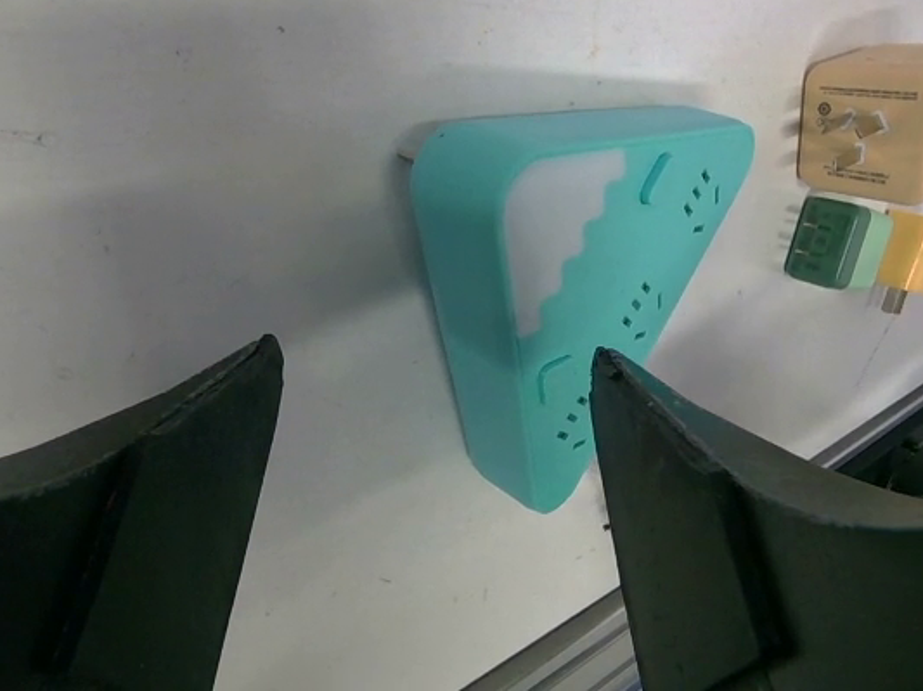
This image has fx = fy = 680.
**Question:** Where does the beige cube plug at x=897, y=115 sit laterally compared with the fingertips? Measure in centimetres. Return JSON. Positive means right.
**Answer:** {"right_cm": 18.0}

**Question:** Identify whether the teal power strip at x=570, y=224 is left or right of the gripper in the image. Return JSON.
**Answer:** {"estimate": "right"}

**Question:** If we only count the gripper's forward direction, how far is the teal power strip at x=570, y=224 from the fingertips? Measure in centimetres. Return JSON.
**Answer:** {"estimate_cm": 4.3}

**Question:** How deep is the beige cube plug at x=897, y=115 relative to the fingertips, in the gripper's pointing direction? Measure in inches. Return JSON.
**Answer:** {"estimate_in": 5.7}

